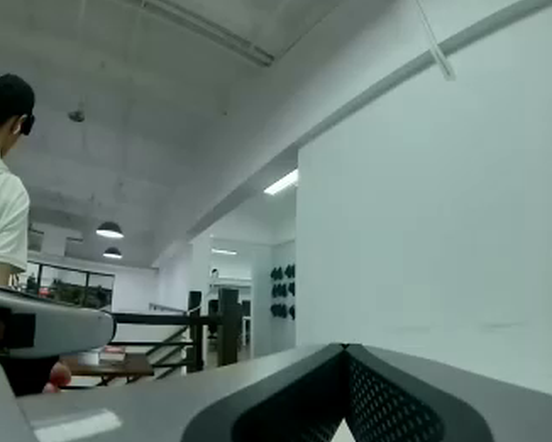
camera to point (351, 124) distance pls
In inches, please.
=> Approximately 47.2 in.
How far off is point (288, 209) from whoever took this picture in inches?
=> Point (288, 209) sits about 178.3 in away.
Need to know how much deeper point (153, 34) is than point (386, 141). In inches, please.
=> Point (153, 34) sits 48.3 in further back.
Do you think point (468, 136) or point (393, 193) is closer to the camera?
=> I'd say point (468, 136).
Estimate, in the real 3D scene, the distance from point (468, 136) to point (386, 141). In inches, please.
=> It's about 14.1 in.
